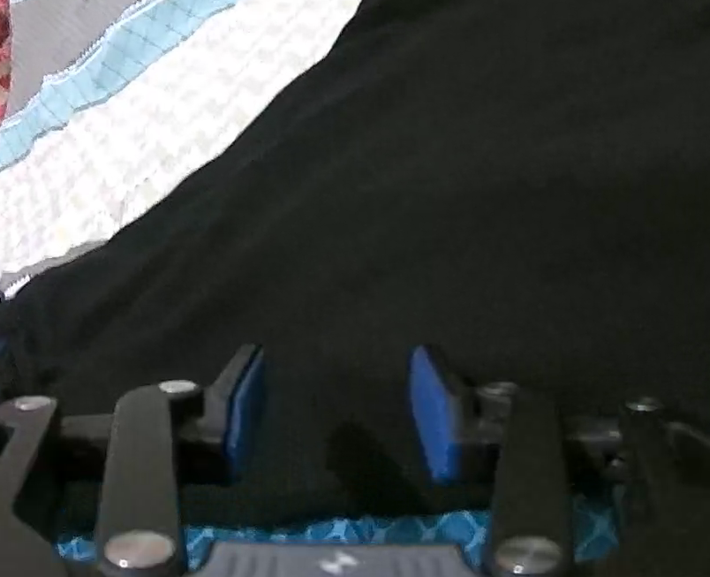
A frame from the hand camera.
Which has the larger depth value, the spot at pixel x=27, y=458 or the spot at pixel x=20, y=72?
The spot at pixel x=20, y=72.
Which has the larger depth value, the spot at pixel x=701, y=553 or the spot at pixel x=86, y=44?
The spot at pixel x=86, y=44.
Which has the larger depth value, the spot at pixel x=479, y=405 or the spot at pixel x=345, y=369?
The spot at pixel x=345, y=369.
Camera-to-spot at pixel x=177, y=79 range (centimeters)?
About 51.9 cm.
